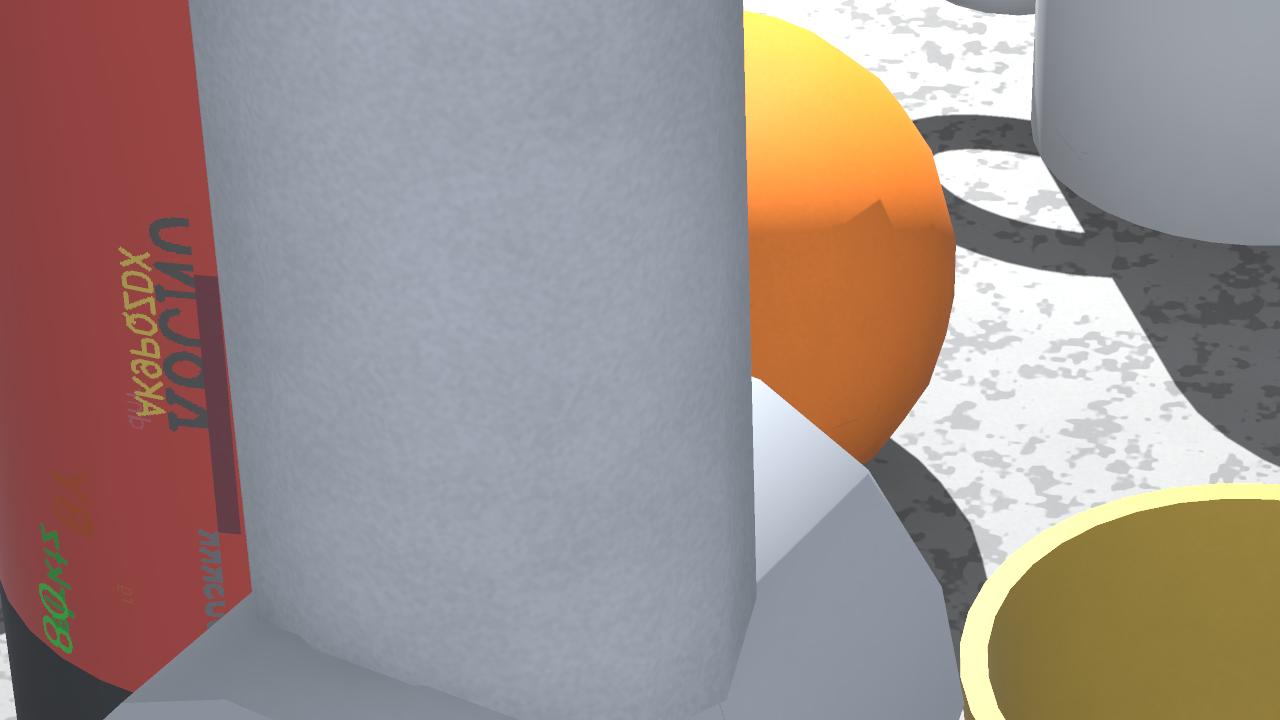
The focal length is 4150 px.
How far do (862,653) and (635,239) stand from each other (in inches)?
2.54

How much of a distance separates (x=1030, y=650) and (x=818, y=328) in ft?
0.462

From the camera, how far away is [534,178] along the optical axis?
1.080ft

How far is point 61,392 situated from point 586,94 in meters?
0.213

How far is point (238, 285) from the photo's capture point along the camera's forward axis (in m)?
0.348

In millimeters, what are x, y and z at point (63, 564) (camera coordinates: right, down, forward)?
(-76, 27, 546)

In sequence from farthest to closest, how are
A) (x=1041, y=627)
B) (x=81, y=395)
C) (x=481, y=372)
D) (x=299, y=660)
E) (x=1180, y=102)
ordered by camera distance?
(x=1180, y=102), (x=81, y=395), (x=1041, y=627), (x=299, y=660), (x=481, y=372)

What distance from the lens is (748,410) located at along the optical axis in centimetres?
36.5

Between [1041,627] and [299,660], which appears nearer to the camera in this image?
[299,660]

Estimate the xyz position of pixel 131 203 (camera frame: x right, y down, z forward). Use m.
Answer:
(-0.062, -0.019, 0.503)

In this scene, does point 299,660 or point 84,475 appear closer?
point 299,660

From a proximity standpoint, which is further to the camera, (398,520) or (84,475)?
(84,475)

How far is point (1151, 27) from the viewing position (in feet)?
2.268

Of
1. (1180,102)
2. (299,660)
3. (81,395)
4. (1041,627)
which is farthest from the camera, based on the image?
(1180,102)

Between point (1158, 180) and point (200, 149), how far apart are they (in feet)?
0.830

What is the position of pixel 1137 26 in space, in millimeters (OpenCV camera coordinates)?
(83, -56, 693)

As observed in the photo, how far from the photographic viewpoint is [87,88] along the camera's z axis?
496 millimetres

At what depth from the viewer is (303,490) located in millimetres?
352

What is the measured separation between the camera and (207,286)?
19.99 inches

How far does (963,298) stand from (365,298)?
1.207ft

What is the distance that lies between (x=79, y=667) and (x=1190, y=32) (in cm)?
23.3

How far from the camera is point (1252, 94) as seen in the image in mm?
691

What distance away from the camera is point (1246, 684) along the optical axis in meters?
0.484
